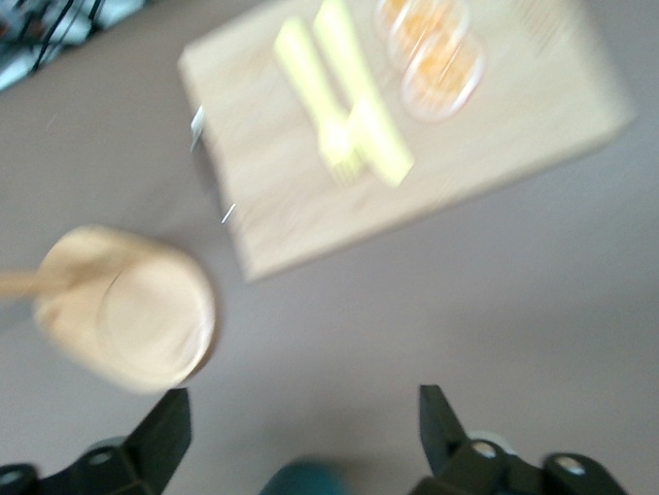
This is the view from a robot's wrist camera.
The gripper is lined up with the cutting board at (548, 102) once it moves 0.185 metres right and 0.158 metres up.
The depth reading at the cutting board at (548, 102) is 0.315 metres.
